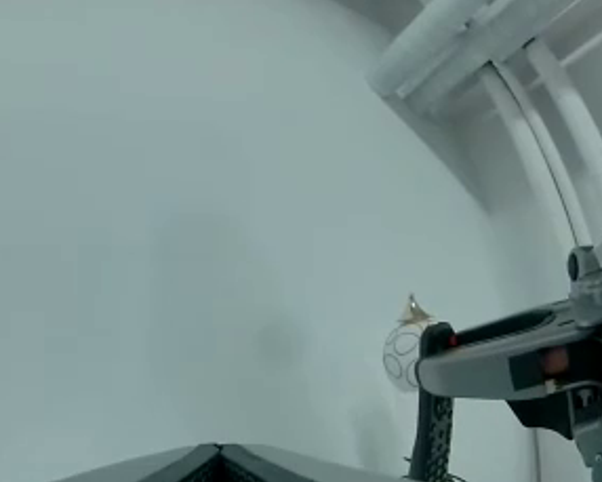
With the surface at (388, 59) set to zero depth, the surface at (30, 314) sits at -79.6 cm.
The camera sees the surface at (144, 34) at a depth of 74.7 cm.
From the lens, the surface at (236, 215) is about 66.7 cm away.
